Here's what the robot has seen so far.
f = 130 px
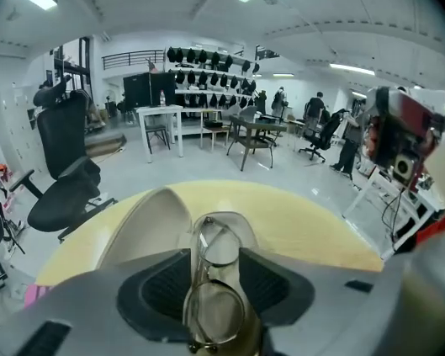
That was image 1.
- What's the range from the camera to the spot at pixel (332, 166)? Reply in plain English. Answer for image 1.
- The depth of the spot at pixel (332, 166) is 231 cm.
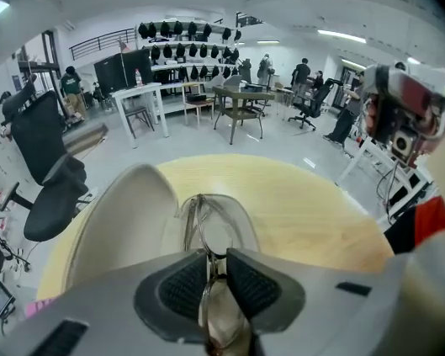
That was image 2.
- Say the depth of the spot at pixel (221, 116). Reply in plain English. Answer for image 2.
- The range from the camera to the spot at pixel (221, 116) is 249 cm.
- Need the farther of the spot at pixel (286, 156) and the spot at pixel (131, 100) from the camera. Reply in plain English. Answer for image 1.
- Of the spot at pixel (286, 156) and the spot at pixel (131, 100), the more distant from the viewpoint is the spot at pixel (286, 156).
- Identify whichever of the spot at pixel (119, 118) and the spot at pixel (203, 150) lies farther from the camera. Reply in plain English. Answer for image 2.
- Between the spot at pixel (119, 118) and the spot at pixel (203, 150), the more distant from the lens is the spot at pixel (119, 118).
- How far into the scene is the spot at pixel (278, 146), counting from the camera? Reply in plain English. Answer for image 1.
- Looking through the camera, the spot at pixel (278, 146) is about 291 cm away.
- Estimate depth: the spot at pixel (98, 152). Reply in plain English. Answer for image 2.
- The scene depth at the spot at pixel (98, 152) is 157 cm.
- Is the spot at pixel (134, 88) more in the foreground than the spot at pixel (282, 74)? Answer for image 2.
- yep
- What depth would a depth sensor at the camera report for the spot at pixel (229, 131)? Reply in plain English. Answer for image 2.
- The range from the camera to the spot at pixel (229, 131) is 201 cm.
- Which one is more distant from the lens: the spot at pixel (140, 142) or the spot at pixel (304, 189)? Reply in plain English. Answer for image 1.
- Of the spot at pixel (140, 142) and the spot at pixel (304, 189), the one farther from the camera is the spot at pixel (140, 142).
